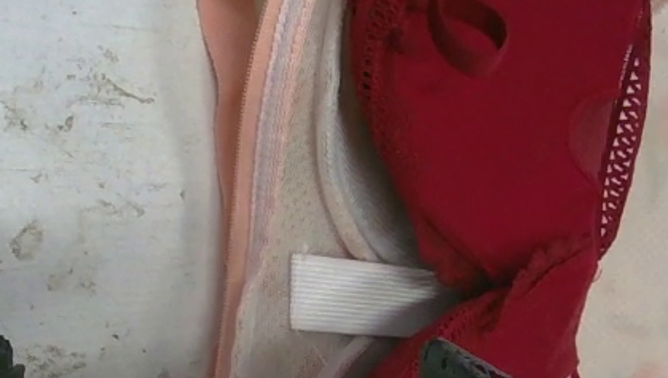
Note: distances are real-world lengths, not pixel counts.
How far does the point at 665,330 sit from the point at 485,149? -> 0.165 m
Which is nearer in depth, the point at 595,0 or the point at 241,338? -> the point at 241,338
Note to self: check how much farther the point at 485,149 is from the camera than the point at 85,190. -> 0.037 m
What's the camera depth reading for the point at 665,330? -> 0.322 m
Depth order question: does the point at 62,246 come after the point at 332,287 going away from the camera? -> no
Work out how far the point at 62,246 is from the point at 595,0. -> 0.190 m
